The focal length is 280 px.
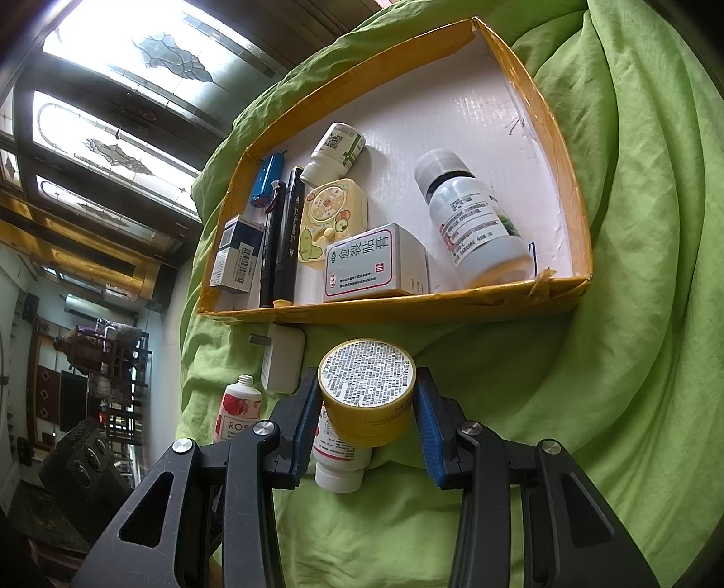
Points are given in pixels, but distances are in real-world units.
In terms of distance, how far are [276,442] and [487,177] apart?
162 millimetres

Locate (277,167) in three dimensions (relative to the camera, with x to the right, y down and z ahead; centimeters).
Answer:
(-10.0, -16.1, 28.2)

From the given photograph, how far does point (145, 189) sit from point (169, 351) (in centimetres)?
133.6

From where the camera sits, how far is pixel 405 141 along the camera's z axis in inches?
7.04

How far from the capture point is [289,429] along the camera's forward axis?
0.251 feet

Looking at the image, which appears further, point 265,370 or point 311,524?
point 265,370

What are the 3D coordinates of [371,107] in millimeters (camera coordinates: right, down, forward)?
(7, -184, 209)

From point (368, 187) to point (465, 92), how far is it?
10.9 centimetres

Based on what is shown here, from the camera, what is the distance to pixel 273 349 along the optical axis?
0.18 metres

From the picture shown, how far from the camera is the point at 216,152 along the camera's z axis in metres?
0.34

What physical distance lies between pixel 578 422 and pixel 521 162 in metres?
0.14

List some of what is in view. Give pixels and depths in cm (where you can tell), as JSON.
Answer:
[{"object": "yellow cardboard box", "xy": [407, 308], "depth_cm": 11.5}, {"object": "white carton", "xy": [373, 265], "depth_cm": 12.8}, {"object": "white plug adapter", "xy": [283, 360], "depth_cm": 18.4}, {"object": "red label", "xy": [340, 457], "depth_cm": 13.7}, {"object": "yellow round jar", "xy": [368, 394], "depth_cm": 10.0}, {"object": "clear bottle", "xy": [473, 222]}]

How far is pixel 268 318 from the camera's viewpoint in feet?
0.61

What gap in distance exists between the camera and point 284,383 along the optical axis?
184 millimetres

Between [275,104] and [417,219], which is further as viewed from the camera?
[275,104]

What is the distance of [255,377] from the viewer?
8.83 inches

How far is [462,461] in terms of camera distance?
6.5cm

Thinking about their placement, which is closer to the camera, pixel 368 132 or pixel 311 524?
pixel 311 524
